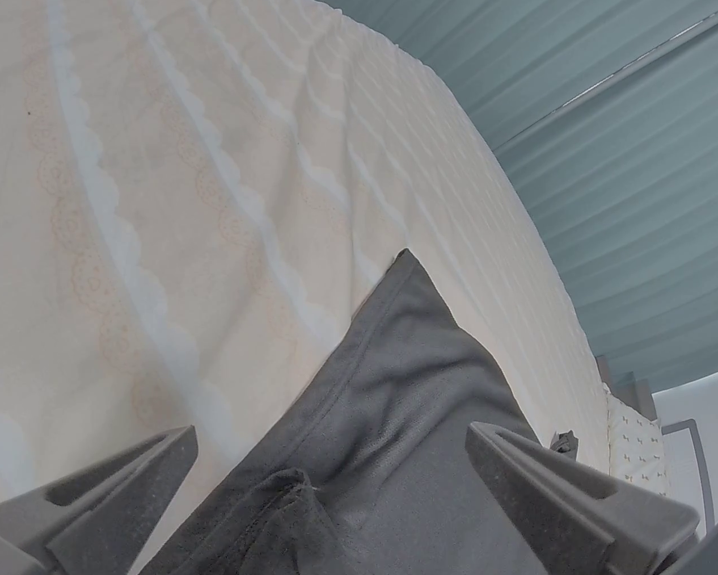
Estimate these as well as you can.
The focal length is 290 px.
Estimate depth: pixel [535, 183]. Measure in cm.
about 128.6 cm
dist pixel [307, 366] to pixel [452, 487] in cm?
about 15.3 cm
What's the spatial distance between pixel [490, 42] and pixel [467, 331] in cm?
about 155.6 cm
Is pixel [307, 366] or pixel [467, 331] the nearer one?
pixel [307, 366]
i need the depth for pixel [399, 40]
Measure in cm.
about 132.4 cm
